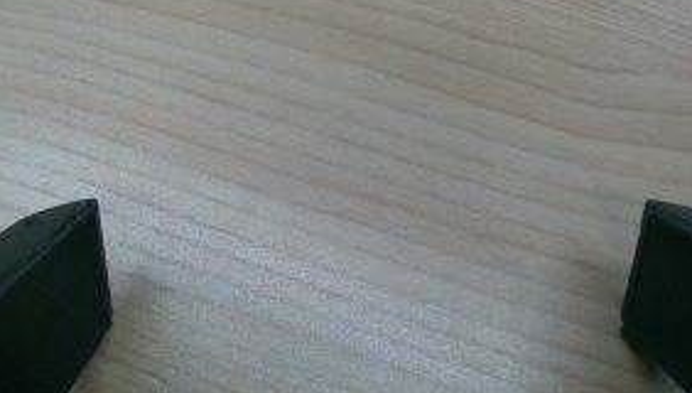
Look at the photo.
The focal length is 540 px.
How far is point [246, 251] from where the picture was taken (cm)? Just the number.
10.3

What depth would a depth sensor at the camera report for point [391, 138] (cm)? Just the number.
11.5

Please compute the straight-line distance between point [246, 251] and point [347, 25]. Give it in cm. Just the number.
6.0

